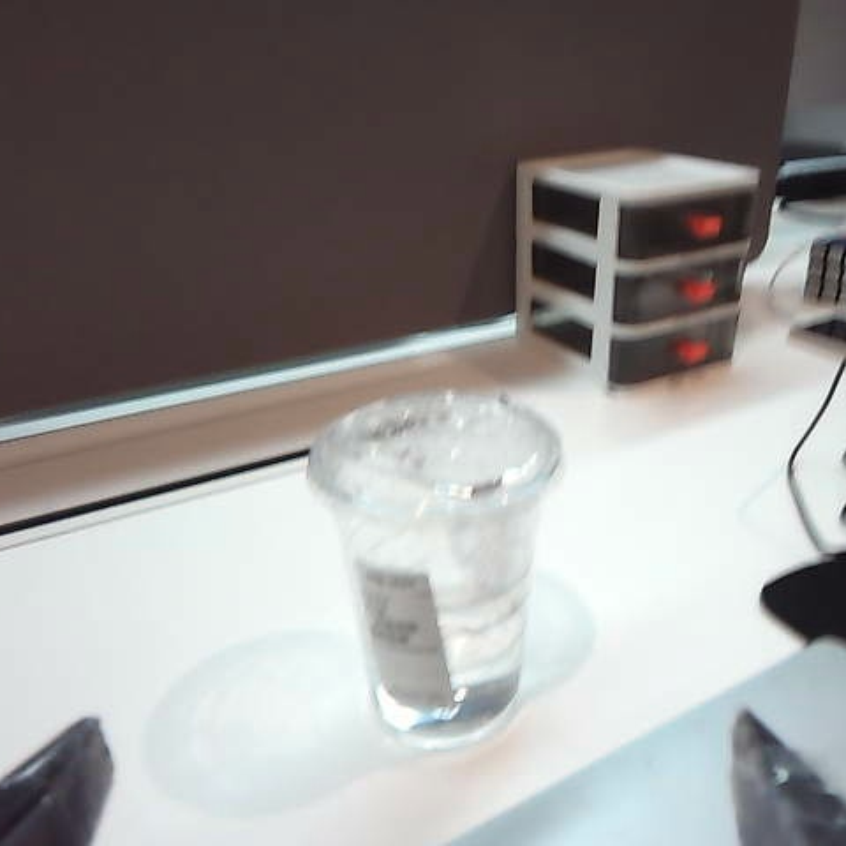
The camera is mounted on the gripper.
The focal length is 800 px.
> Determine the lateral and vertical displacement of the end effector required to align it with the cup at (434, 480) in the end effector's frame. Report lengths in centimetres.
left: 1.4 / down: 7.4
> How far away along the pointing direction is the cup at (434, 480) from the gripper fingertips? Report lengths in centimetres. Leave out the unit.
17.1
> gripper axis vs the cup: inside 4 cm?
No
